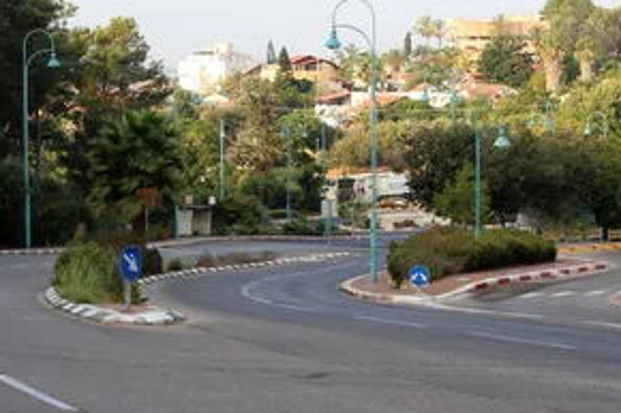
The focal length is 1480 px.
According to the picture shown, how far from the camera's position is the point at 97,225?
78445 mm

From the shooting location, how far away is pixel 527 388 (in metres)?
15.6

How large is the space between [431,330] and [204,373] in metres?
8.35

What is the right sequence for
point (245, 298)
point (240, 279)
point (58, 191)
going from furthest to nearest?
1. point (58, 191)
2. point (240, 279)
3. point (245, 298)

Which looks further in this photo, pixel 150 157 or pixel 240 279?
pixel 240 279

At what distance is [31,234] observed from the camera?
73.9m

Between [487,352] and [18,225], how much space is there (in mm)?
55647

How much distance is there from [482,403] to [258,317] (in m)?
15.1

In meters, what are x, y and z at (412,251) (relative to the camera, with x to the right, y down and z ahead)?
(3.41, 1.51, 49.57)

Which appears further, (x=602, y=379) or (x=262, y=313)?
(x=262, y=313)

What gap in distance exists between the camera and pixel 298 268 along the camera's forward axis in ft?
206

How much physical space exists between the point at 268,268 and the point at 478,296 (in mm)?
21800

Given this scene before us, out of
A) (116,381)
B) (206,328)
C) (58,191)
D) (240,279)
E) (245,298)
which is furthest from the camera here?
(58,191)

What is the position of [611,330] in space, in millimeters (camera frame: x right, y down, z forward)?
(5286, 2183, 25929)

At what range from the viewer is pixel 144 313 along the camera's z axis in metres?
28.0

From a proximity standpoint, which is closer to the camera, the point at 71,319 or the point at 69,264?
the point at 71,319

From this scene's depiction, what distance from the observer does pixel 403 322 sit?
27.8 meters

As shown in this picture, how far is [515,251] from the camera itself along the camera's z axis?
57.0 metres

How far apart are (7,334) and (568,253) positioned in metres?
52.4

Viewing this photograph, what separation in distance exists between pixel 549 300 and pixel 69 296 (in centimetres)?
1283

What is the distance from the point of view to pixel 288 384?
52.6 ft

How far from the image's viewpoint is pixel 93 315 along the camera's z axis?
91.7 feet

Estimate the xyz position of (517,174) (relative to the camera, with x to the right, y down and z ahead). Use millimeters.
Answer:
(11055, -1715, 79186)
